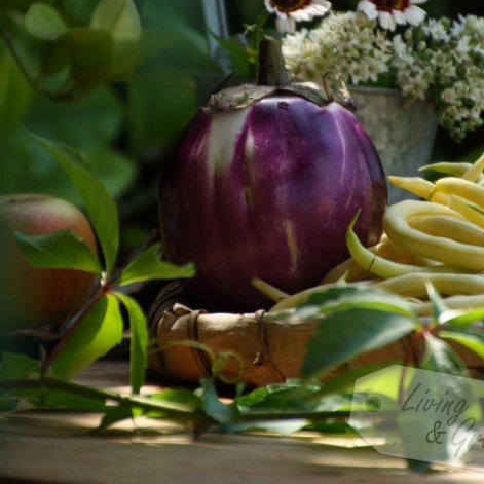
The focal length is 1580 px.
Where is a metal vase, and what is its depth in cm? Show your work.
Position in the image: (397, 131)
Edges: (377, 87), (410, 196)
Size in the image = sqrt((410 - 377)^2 + (196 - 87)^2) = 114 px
True size ≈ 7.0 cm
Depth = focal length * true size / size in the image = 1580 * 7.0 / 114 = 97.0 cm
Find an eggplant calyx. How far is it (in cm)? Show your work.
Position in the image: (277, 85)
Edges: (210, 97), (343, 83)
Size in the image = sqrt((343 - 210)^2 + (97 - 83)^2) = 134 px
True size ≈ 7.1 cm
Depth = focal length * true size / size in the image = 1580 * 7.1 / 134 = 83.7 cm
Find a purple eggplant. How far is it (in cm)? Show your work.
Position in the image: (268, 192)
Edges: (186, 285), (352, 114)
Size in the image = sqrt((352 - 186)^2 + (285 - 114)^2) = 238 px
True size ≈ 12.2 cm
Depth = focal length * true size / size in the image = 1580 * 12.2 / 238 = 81.0 cm
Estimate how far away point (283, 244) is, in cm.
79.7
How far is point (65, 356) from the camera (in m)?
0.665
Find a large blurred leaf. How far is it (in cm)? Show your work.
Position in the image: (90, 197)
Edges: (47, 139), (117, 254)
Size in the image = sqrt((117 - 47)^2 + (254 - 139)^2) = 135 px
True size ≈ 5.3 cm
Depth = focal length * true size / size in the image = 1580 * 5.3 / 135 = 62.0 cm
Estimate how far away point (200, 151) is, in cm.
81.5
